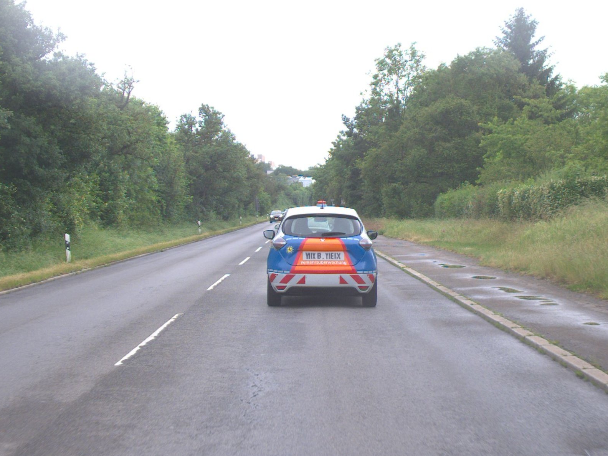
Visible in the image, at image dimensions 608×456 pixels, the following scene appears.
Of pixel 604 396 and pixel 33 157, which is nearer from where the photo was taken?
pixel 604 396

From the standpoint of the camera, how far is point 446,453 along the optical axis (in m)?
8.28

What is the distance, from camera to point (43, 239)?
43.6 m

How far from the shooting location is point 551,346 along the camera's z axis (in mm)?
14164

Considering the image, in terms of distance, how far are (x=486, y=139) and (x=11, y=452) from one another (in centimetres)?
7264

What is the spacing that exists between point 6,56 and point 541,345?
94.7ft

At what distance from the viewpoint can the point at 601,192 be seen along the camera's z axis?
152 ft

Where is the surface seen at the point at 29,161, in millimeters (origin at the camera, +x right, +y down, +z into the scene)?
(-9156, -2199, 43884)

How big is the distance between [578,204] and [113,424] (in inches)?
1526

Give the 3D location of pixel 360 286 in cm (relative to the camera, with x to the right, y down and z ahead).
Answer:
(82, 85, 1913)

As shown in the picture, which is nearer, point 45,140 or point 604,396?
point 604,396

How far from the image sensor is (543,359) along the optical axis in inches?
531

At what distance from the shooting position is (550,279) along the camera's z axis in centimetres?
2492

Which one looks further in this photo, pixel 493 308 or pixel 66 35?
pixel 66 35

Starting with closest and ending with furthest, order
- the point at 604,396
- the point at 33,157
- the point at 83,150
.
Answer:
1. the point at 604,396
2. the point at 33,157
3. the point at 83,150

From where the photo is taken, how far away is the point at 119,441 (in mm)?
8651

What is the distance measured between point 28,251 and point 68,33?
8030mm

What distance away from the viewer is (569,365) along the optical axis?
1272cm

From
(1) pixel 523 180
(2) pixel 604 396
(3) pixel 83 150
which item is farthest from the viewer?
(1) pixel 523 180

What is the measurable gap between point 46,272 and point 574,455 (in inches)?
1014

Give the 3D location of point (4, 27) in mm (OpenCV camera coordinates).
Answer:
(-10140, -6731, 44612)

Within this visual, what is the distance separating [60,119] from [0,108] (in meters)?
5.44

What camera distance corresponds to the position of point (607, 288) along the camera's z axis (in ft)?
67.5
